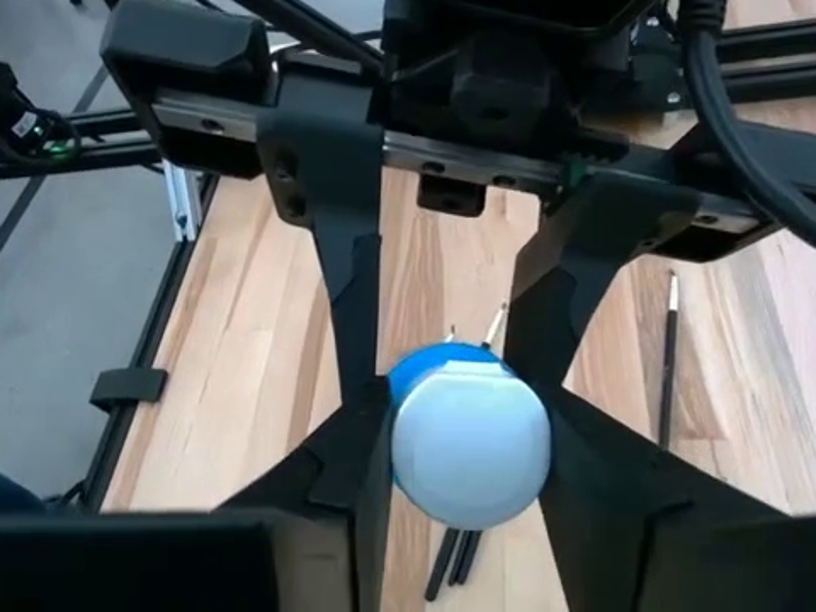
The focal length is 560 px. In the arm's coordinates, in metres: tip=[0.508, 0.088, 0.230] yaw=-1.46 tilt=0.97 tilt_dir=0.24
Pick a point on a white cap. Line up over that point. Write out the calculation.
White cap: pixel (470, 427)
Where the gripper would land: (466, 402)
Offset right in the image ~ 0.002 m
Offset up in the image ~ -0.011 m
Image right, in the arm's axes = (cos(yaw), sin(yaw)) = (cos(-1.46), sin(-1.46)) = (0.111, -0.994)
Image up, in the arm's axes = (-sin(yaw), cos(yaw)) = (0.994, 0.111)
Move = offset right * image right + offset up * image up = 0.002 * (0.111, -0.994) + (-0.011) * (0.994, 0.111) = (-0.011, -0.003) m
Target = tip + move = (0.508, 0.088) + (-0.011, -0.003) = (0.497, 0.085) m
Length of the move = sqrt((-0.011)**2 + (-0.003)**2) = 0.011 m
Already lined up (within 0.02 m)? 0.011 < 0.02, so yes
